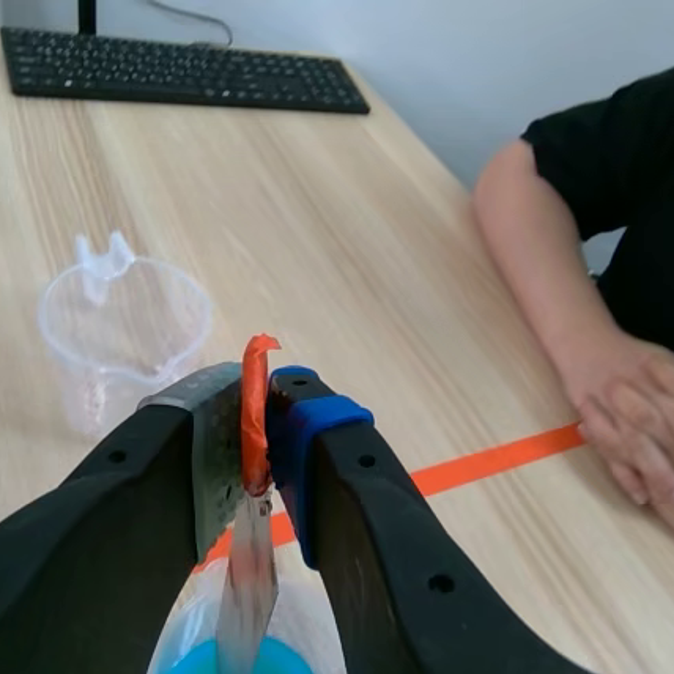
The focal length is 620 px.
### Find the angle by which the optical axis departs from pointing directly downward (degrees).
47°.

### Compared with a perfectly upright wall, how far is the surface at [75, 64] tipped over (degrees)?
86°.

